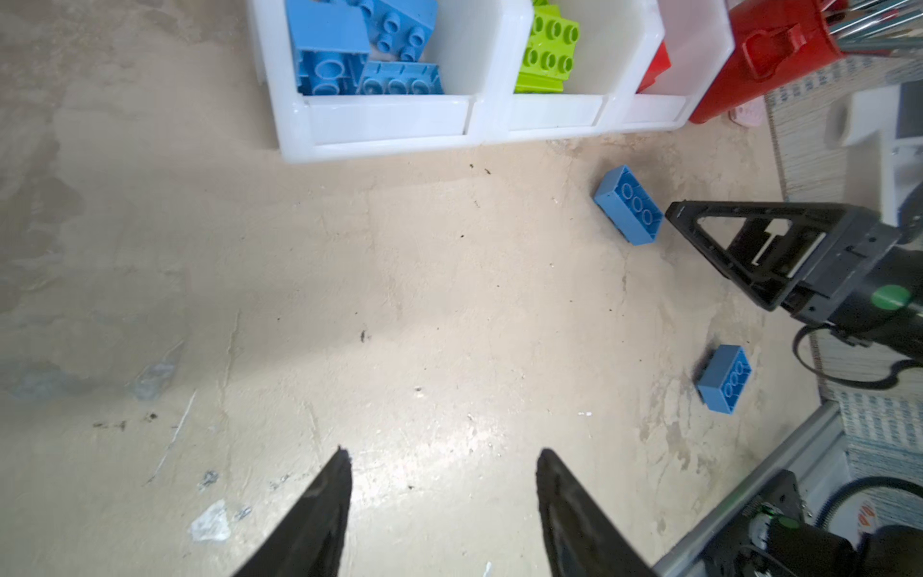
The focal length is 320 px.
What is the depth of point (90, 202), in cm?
14.6
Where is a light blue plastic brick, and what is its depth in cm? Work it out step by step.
Position in the image: (623, 199)
Opposite edges: (605, 176), (654, 240)
Size in pixels = √((654 - 605)² + (240 - 176)²) = 81 px
True size ≈ 7.1 cm
Distance from the camera = focal length · true size / size in pixels = 320 · 7.1 / 81 = 28.0 cm
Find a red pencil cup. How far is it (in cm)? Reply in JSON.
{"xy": [783, 41], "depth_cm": 28.9}
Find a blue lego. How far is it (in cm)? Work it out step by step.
Position in the image: (331, 51)
Opposite edges: (292, 50), (367, 40)
Size in pixels = √((367 - 292)² + (50 - 40)²) = 76 px
True size ≈ 3.1 cm
Distance from the camera = focal length · true size / size in pixels = 320 · 3.1 / 76 = 13.1 cm
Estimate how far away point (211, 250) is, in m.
0.164
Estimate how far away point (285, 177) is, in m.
0.183
